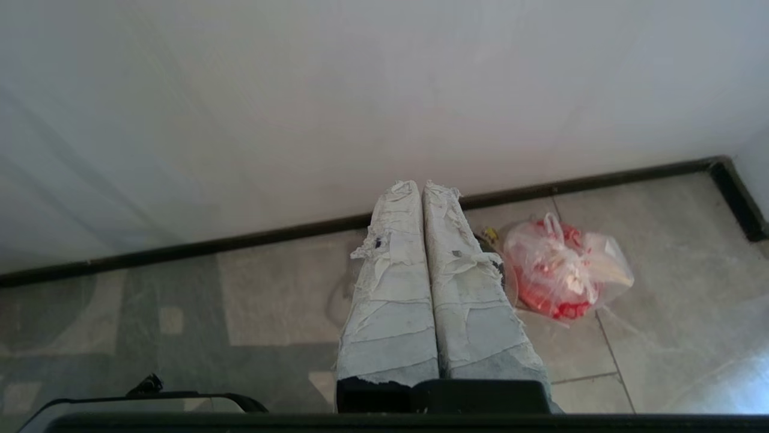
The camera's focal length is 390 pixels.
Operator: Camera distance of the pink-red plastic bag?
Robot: 66.9 centimetres
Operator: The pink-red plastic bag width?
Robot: 19.1 centimetres
